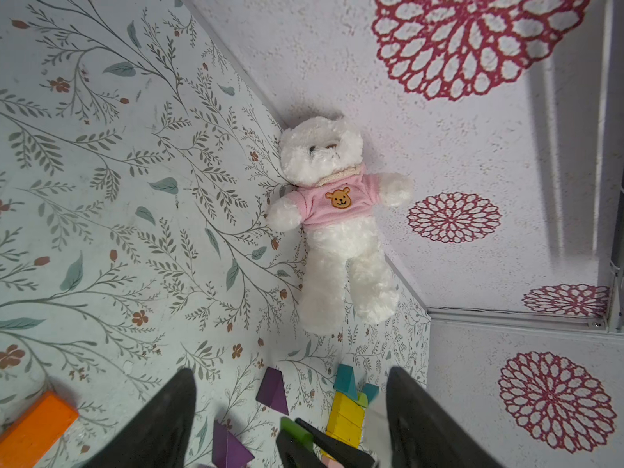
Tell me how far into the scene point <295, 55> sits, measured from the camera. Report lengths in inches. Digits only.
14.9
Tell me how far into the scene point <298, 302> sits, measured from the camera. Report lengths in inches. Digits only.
16.5
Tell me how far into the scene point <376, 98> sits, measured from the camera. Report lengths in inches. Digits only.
15.8
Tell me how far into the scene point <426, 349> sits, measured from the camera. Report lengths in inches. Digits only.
31.9
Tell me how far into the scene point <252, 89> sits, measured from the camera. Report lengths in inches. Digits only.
15.5
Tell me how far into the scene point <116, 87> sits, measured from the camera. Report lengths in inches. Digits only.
9.9
